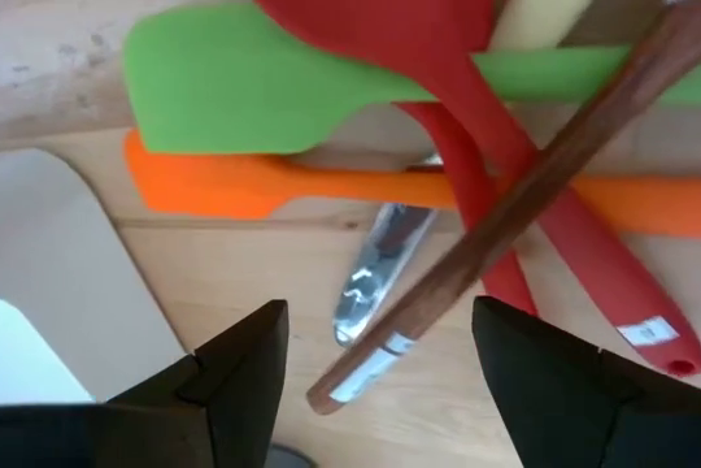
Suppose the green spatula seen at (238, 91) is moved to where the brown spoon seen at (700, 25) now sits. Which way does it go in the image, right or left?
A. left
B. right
B

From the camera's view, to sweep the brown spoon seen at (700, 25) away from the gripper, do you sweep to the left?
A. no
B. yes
A

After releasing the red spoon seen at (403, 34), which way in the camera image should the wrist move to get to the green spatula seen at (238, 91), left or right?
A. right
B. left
B

